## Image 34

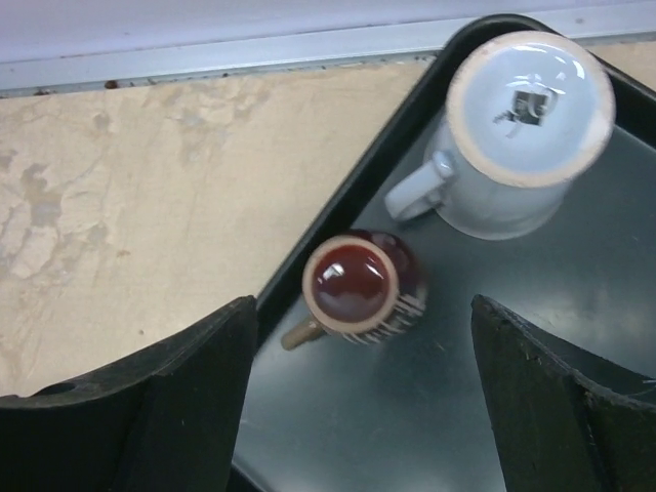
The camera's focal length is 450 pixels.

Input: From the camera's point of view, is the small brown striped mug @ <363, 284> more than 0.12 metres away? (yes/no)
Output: Yes.
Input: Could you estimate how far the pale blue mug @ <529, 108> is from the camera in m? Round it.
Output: About 0.18 metres.
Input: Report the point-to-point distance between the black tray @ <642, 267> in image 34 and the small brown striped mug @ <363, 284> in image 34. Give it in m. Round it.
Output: About 0.18 metres.
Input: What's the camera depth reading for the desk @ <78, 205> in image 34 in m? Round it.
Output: About 0.33 metres.
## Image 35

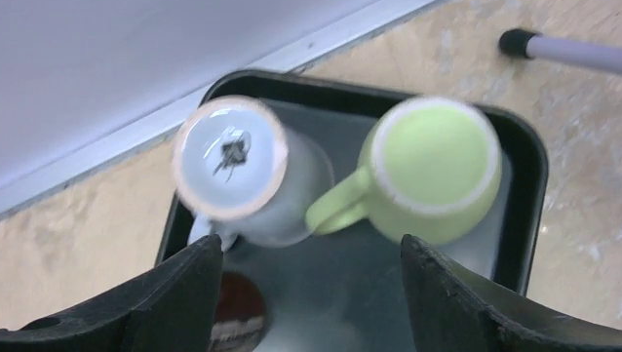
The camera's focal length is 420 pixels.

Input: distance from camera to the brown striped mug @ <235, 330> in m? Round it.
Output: About 0.25 metres.
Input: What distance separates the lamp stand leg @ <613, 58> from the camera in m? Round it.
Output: About 0.22 metres.
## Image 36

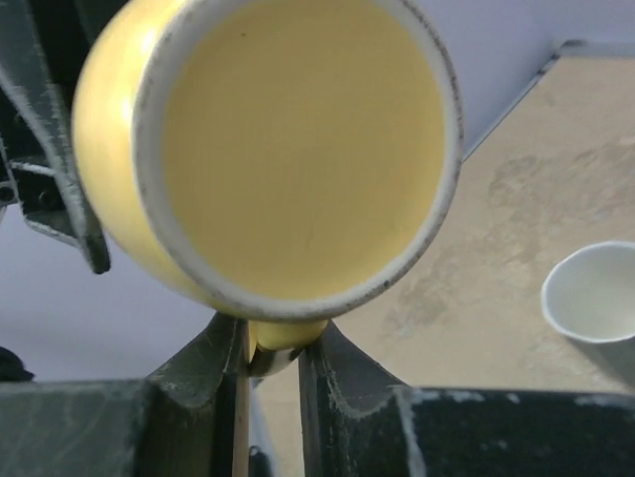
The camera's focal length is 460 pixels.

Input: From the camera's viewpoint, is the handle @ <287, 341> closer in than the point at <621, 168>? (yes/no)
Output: Yes.
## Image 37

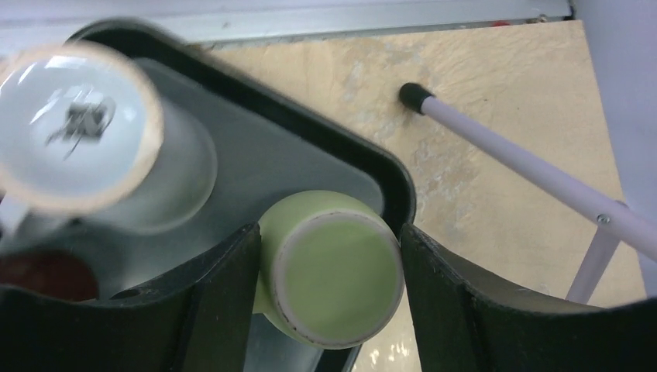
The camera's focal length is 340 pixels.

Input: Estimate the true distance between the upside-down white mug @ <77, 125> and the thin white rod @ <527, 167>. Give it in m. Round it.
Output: About 0.21 metres.
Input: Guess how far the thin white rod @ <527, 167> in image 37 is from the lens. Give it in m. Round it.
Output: About 0.18 metres.
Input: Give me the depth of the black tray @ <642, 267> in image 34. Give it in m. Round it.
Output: About 0.24 metres.
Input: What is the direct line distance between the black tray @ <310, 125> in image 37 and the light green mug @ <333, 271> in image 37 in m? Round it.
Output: About 0.13 metres.
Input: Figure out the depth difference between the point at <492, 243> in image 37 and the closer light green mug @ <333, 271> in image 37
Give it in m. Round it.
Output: About 0.15 metres.
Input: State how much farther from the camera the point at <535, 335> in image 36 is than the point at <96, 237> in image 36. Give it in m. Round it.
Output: About 0.33 metres.
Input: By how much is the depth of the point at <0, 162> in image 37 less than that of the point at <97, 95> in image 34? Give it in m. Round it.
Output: 0.21 metres.
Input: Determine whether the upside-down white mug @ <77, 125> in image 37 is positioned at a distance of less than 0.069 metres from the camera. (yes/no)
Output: No.
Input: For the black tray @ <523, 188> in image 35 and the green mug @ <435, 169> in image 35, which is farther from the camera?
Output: The black tray.
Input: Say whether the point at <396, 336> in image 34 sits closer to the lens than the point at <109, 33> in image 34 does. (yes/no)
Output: Yes.
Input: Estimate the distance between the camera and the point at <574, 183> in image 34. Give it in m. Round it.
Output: About 0.26 metres.
